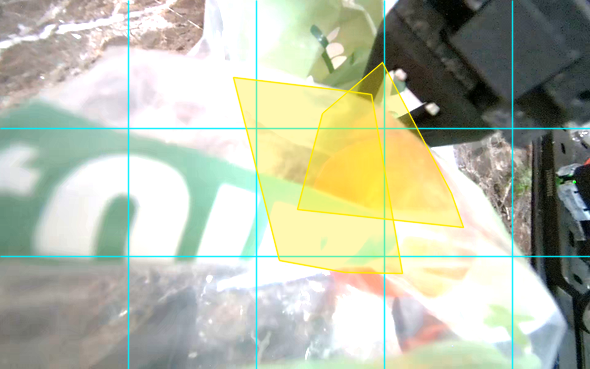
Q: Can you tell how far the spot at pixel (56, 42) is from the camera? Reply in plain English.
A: It's roughly 4.8 in from the lens.
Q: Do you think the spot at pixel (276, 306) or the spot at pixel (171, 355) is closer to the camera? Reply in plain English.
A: The spot at pixel (171, 355) is closer to the camera.
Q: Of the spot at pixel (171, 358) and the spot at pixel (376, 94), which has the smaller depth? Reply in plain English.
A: Pretty sure it's the spot at pixel (171, 358).
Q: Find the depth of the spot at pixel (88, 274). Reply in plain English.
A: It's about 3.7 in away.
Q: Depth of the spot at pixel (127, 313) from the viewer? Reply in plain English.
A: Roughly 3.7 in.
